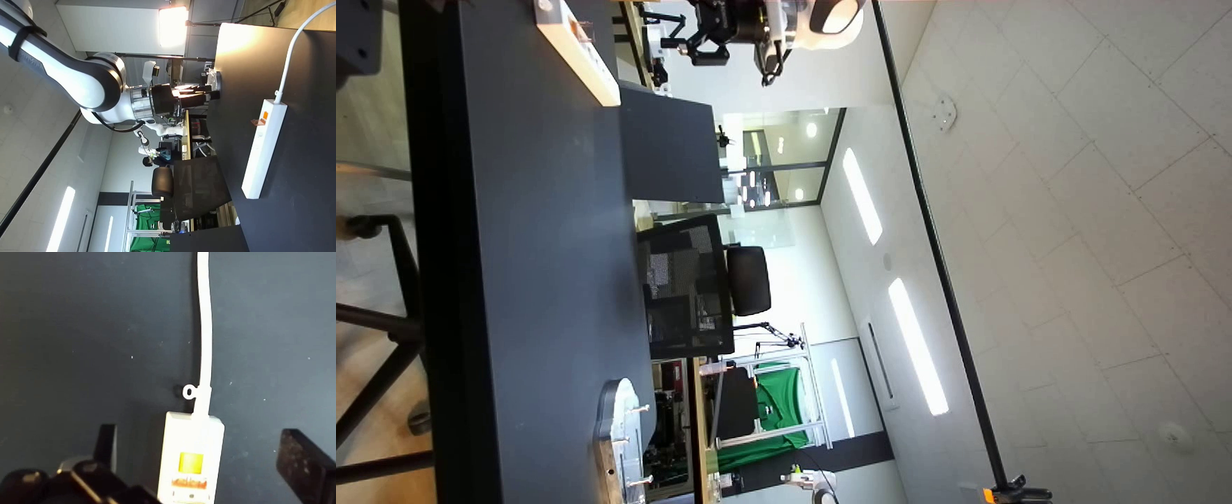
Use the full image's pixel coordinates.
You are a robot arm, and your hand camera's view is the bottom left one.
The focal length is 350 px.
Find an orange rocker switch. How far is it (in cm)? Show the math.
Position in the image: (191, 462)
Edges: (179, 462), (201, 464)
Size in the image = sqrt((201 - 179)^2 + (464 - 462)^2) = 22 px
Real size ≈ 2.1 cm
Depth = focal length * real size / size in the image = 350 * 2.1 / 22 = 33.4 cm
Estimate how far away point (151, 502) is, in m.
0.094
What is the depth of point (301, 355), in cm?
33.2
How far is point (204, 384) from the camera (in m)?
0.334
